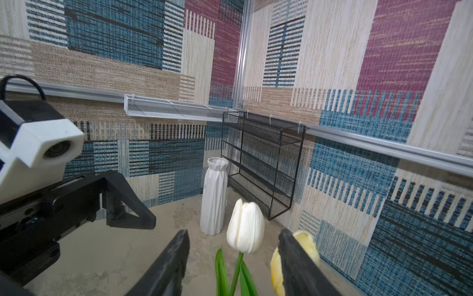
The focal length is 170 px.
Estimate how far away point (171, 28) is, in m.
0.611
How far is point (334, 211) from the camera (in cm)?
53.8
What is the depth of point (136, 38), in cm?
55.7
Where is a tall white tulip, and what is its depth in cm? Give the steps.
Position in the image: (245, 232)
Edge pixels: (229, 222), (264, 231)
Apparent size = sqrt((264 - 229)^2 + (231 - 222)^2) = 36 px
Actual size ≈ 3.4 cm
Depth = focal length * actual size / apparent size = 170 * 3.4 / 36 = 16.1 cm
